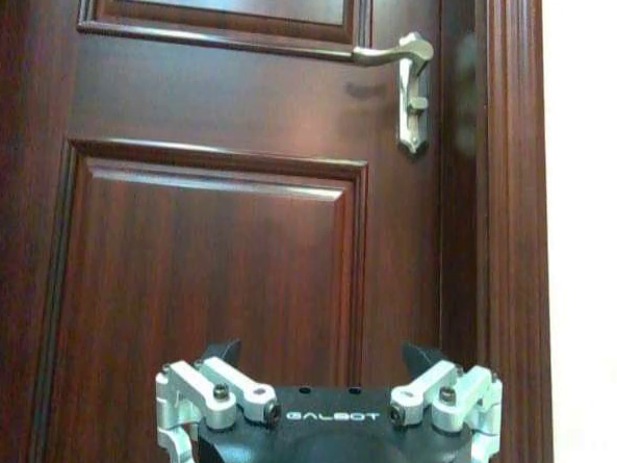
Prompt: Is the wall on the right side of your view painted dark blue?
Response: No, the wall on the right is white or cream.

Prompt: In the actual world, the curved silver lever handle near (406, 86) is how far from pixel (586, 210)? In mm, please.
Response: about 273 millimeters

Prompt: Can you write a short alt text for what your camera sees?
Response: A robot gripper faces a reddish-brown paneled door with a metal lever, beside a pale wall.

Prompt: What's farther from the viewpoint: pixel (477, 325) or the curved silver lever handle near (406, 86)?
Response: the curved silver lever handle near (406, 86)

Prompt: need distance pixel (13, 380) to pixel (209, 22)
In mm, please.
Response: about 476 millimeters

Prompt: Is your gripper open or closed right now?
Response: It is open.

